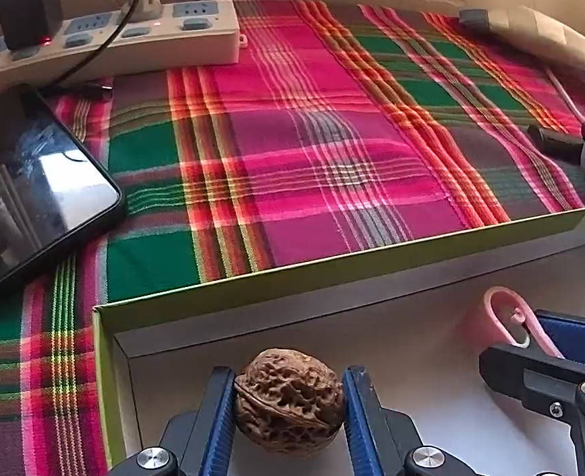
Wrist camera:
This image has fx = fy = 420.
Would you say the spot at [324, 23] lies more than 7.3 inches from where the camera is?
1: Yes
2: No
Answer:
1
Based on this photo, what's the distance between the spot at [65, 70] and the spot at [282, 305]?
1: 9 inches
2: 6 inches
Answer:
1
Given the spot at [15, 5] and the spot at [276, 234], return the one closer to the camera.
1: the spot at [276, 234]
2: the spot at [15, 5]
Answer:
1
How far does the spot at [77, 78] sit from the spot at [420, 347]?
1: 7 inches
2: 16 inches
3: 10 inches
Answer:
3
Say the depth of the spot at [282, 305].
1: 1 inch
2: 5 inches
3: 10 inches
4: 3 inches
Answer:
2
